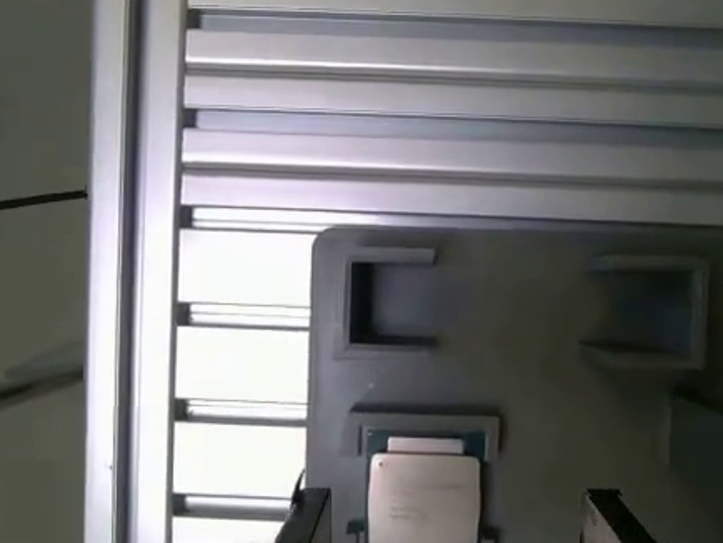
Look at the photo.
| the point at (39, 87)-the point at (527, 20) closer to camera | the point at (527, 20) |
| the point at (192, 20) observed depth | 27.7 cm |
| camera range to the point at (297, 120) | 27.3 cm |
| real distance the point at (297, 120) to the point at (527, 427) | 15.4 cm |
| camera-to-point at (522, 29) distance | 26.6 cm |
